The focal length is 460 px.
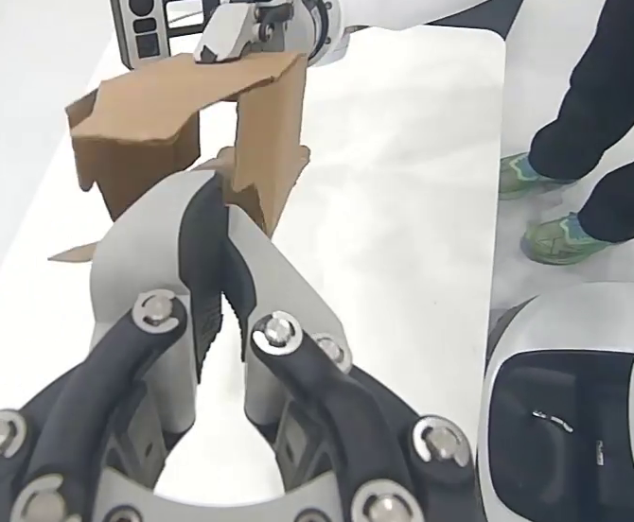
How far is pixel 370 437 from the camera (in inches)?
3.03

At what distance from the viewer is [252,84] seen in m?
0.18

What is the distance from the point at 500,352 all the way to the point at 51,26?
1.86 metres

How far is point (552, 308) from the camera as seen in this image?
0.91m

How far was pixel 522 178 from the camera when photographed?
1.27 meters

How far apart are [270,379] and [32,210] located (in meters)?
0.62

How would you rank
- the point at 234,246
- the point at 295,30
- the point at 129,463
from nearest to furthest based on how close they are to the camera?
the point at 129,463 < the point at 234,246 < the point at 295,30

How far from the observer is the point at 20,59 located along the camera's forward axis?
58.57 inches

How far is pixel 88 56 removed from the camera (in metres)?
1.49

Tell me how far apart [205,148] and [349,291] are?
10.57 inches

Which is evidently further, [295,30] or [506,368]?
[506,368]

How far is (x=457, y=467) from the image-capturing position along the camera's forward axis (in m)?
0.08

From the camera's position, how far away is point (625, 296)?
2.922 feet

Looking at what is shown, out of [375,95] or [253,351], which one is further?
[375,95]

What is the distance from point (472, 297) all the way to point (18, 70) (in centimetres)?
176.7

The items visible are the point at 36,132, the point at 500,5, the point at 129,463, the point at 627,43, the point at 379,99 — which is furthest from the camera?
the point at 36,132

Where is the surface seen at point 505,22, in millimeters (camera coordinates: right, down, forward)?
(517, -652, 1284)

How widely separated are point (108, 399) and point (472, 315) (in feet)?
1.62

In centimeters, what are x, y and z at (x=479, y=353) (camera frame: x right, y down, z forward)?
(16.3, 9.3, 51.4)

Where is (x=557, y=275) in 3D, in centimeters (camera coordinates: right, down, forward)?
(59.5, 3.3, 127.1)

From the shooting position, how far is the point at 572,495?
0.88 metres

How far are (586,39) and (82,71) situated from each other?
1.69 metres

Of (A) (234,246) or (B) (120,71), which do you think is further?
(B) (120,71)
